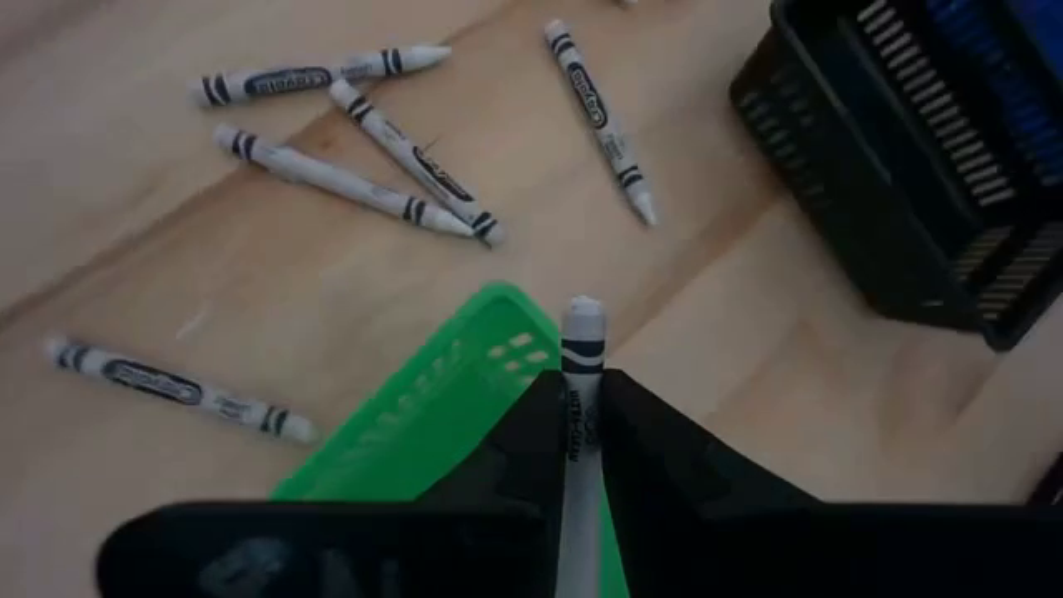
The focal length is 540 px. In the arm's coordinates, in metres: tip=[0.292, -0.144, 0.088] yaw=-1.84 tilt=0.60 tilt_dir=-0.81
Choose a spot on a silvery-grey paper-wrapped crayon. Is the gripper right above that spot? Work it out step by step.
Silvery-grey paper-wrapped crayon: at (580, 386)
Where the gripper would land: (480, 393)
Gap right in the image ~ -0.005 m, after correcting for the viewing angle (in raw pixels, the point is right of the landing spot)
Gap up in the image ~ 0.002 m
Image right, in the arm's axes = (cos(yaw), sin(yaw)) = (cos(-1.84), sin(-1.84)) = (-0.266, -0.964)
Image up, in the arm's axes = (-sin(yaw), cos(yaw)) = (0.964, -0.266)
Move = gap right * image right + gap up * image up = -0.005 * (-0.266, -0.964) + 0.002 * (0.964, -0.266) = (0.003, 0.004) m
New position = tip + move = (0.292, -0.144) + (0.003, 0.004) = (0.295, -0.140) m
Length of the move = sqrt(0.003**2 + 0.004**2) = 0.005 m
Lined up (within 0.02 m)? 0.005 < 0.02, so yes
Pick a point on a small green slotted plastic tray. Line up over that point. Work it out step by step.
Small green slotted plastic tray: at (435, 414)
Where the gripper would land: (480, 393)
Gap right in the image ~ -0.016 m
Gap up in the image ~ -0.007 m
Image right, in the arm's axes = (cos(yaw), sin(yaw)) = (cos(-1.84), sin(-1.84)) = (-0.266, -0.964)
Image up, in the arm's axes = (-sin(yaw), cos(yaw)) = (0.964, -0.266)
Move = gap right * image right + gap up * image up = -0.016 * (-0.266, -0.964) + (-0.007) * (0.964, -0.266) = (-0.002, 0.017) m
New position = tip + move = (0.292, -0.144) + (-0.002, 0.017) = (0.290, -0.127) m
Length of the move = sqrt((-0.002)**2 + 0.017**2) = 0.017 m
Lined up before moving (within 0.02 m)? 0.017 < 0.02, so yes
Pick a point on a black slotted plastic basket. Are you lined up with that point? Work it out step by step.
Black slotted plastic basket: at (906, 150)
Where the gripper would land: (480, 393)
Gap right in the image ~ 0.213 m
Gap up in the image ~ 0.119 m
Image right, in the arm's axes = (cos(yaw), sin(yaw)) = (cos(-1.84), sin(-1.84)) = (-0.266, -0.964)
Image up, in the arm's axes = (-sin(yaw), cos(yaw)) = (0.964, -0.266)
Move = gap right * image right + gap up * image up = 0.213 * (-0.266, -0.964) + 0.119 * (0.964, -0.266) = (0.058, -0.237) m
New position = tip + move = (0.292, -0.144) + (0.058, -0.237) = (0.350, -0.381) m
Length of the move = sqrt(0.058**2 + (-0.237)**2) = 0.244 m
Lined up (within 0.02 m)? 0.244 >= 0.02, so no
